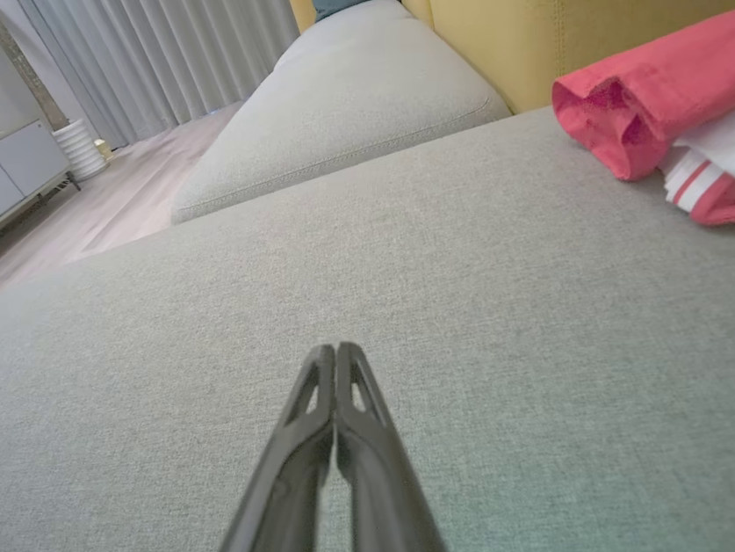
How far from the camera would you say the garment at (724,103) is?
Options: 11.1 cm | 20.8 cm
20.8 cm
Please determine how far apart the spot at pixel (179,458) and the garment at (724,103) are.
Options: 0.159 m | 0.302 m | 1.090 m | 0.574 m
0.302 m
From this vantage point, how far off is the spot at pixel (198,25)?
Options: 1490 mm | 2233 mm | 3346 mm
3346 mm
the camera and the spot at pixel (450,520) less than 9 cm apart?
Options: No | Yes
No
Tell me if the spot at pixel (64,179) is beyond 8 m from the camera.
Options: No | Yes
No
